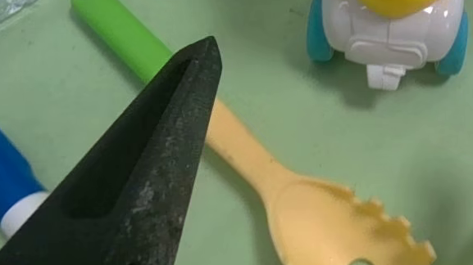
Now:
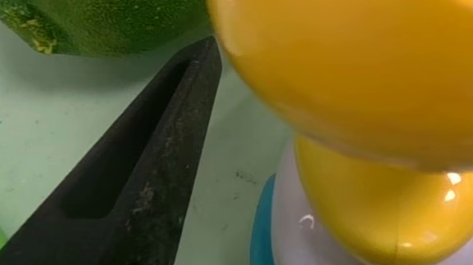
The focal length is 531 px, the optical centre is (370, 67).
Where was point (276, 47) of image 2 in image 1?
out of view
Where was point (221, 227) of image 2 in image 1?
[282, 38]
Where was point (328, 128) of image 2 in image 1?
out of view
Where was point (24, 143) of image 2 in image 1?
out of view
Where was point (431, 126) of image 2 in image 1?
out of view
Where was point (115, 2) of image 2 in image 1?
out of view
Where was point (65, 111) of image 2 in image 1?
out of view
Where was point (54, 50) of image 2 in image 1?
out of view
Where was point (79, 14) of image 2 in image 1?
out of view
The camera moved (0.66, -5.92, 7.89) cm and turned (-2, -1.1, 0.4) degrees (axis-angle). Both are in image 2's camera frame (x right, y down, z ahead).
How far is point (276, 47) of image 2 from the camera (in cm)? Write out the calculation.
In image 1: out of view, so can't triangulate
Depth ~ 5.1 cm
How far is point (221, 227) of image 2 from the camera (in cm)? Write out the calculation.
In image 1: (282, 38)
Lens distortion: small
Without the rotation = (282, 38) rotated by (2, 1.1, -0.4) degrees = (292, 20)
Disparity in y = 20 - 227 = -207 px
Pixels from centre = 20 - 67 = -47 px
Depth = (focal length * move down - pixels from centre * move ahead) / disparity = (531 * (-5.92) - (-47) * 7.89) / (-207) = (-3143.52 - (-370.83)) / (-207) = -2772.69 / (-207) = 13.4 cm
